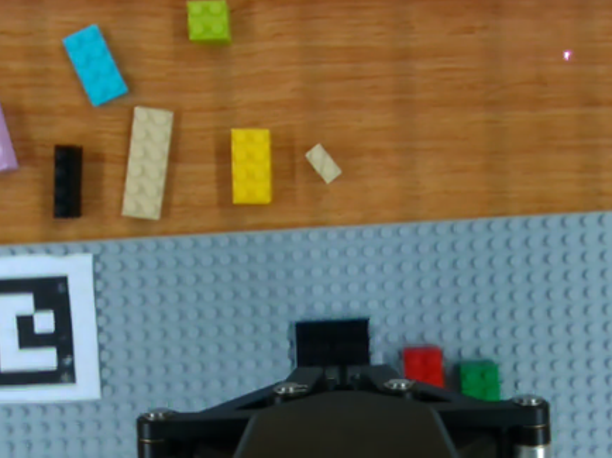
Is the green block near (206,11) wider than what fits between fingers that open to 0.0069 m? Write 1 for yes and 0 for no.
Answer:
1
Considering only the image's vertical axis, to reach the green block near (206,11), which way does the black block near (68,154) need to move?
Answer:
up
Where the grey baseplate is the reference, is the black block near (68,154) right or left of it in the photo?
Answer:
left
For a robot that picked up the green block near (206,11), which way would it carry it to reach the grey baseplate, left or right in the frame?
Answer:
right
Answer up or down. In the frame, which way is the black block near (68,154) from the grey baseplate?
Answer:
up
